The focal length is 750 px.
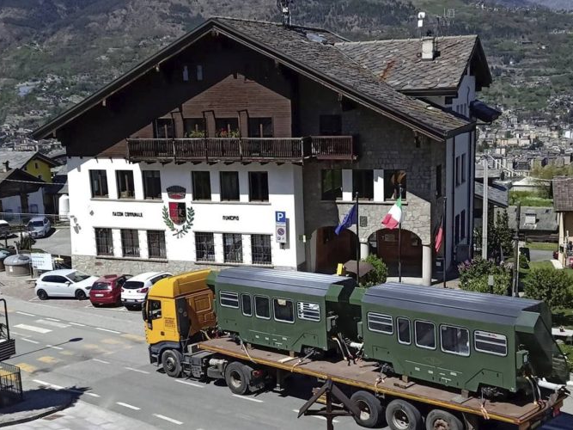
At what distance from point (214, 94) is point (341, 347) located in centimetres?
2119

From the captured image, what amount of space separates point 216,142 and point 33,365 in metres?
15.4

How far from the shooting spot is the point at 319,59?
41.6 meters

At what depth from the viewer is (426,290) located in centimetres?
2227

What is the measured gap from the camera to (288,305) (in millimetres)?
24844

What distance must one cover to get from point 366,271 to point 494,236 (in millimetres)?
16125

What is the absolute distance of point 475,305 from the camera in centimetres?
2061

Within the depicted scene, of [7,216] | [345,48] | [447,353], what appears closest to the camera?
[447,353]

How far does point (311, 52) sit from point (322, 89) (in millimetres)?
3599

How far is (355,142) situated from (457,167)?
7.81 metres

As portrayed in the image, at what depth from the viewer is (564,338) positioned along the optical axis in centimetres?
3076

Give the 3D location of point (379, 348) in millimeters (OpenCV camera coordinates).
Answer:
(2800, 4031, 22695)

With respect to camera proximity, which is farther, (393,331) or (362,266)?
(362,266)

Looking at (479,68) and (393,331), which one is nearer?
(393,331)

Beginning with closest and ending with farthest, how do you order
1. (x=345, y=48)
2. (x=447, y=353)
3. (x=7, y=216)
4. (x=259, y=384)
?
(x=447, y=353)
(x=259, y=384)
(x=345, y=48)
(x=7, y=216)

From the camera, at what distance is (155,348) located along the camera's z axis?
2870 cm

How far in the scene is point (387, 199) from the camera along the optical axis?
39.4m

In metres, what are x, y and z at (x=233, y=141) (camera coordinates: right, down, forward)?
(-2.85, -3.94, 40.32)

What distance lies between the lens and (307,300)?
79.5 ft

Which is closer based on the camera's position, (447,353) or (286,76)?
(447,353)

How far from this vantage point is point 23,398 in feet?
89.0

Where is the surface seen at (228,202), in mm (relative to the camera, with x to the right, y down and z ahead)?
(-3213, -695, 42009)

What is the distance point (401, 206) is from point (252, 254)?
9912mm
